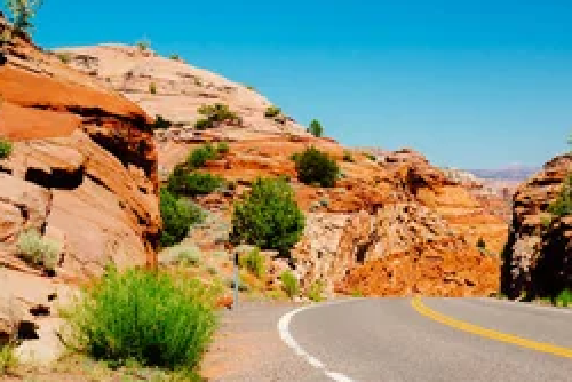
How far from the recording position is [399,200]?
194 ft

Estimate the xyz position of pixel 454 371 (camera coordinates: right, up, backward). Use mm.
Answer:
(2107, -2278, -8984)

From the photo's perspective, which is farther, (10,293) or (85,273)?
(85,273)

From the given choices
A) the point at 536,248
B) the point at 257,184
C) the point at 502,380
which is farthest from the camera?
the point at 257,184

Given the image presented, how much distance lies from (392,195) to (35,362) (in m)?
50.6

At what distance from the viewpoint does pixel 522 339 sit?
12.3 m

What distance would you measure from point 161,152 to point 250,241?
65.7 feet

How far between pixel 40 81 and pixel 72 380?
523 inches

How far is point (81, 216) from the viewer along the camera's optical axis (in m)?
15.4

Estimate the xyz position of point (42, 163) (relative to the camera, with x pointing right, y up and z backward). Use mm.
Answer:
(-4695, 537, -15892)

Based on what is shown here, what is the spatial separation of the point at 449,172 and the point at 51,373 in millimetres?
69770

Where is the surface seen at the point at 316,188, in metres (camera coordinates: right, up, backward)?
(2.35, 0.14, -52.74)

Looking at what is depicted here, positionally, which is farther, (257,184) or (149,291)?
(257,184)

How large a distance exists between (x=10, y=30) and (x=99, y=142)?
389 cm

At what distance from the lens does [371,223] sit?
53149mm

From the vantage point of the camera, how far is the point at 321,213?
49.3 meters

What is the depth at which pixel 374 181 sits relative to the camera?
57.1 meters

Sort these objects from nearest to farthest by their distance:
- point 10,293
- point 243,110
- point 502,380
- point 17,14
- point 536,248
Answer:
point 502,380, point 10,293, point 17,14, point 536,248, point 243,110

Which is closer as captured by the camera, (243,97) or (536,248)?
(536,248)

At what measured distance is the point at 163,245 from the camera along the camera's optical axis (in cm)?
3753

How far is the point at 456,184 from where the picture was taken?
71609 mm

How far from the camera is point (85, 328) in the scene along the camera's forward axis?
9431 millimetres

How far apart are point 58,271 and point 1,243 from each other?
109cm
